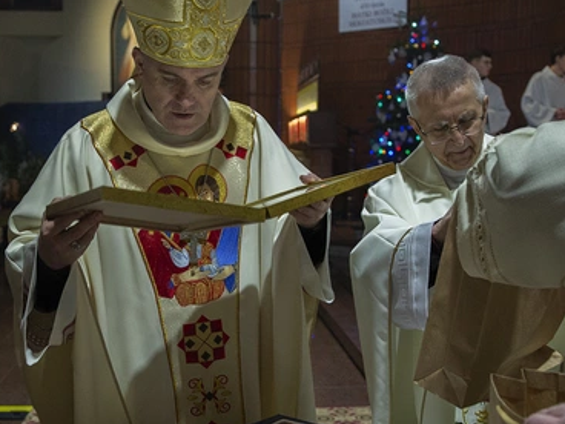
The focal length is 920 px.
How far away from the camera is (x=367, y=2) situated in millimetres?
12953

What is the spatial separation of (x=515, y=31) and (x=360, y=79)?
2.38 m

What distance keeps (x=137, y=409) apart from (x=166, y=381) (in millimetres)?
90

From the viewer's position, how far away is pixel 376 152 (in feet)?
37.5

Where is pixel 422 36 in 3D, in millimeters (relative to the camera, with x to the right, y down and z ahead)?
(1697, -2138, 11528)

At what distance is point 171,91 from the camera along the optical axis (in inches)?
80.8

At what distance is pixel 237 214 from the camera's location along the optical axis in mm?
1513

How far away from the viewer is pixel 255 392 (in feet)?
7.01

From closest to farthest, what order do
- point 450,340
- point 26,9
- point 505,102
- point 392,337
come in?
point 450,340 → point 392,337 → point 505,102 → point 26,9

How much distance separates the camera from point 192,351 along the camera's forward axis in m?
2.08

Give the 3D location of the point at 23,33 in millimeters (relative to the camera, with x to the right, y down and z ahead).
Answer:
(-4143, -2871, 14589)

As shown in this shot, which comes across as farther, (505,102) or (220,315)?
(505,102)

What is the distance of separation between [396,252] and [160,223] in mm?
640

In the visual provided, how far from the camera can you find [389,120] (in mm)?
11731

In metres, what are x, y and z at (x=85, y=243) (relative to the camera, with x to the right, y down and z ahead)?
(-0.37, 0.06, 1.73)

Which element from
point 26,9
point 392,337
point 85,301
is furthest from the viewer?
point 26,9

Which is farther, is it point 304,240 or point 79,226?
point 304,240

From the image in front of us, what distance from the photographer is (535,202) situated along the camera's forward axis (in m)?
1.34

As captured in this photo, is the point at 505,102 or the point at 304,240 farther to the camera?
the point at 505,102

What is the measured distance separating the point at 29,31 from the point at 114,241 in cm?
1336

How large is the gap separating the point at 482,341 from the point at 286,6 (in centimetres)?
1270

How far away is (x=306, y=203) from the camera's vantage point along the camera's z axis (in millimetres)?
1624

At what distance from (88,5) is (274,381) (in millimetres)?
13324
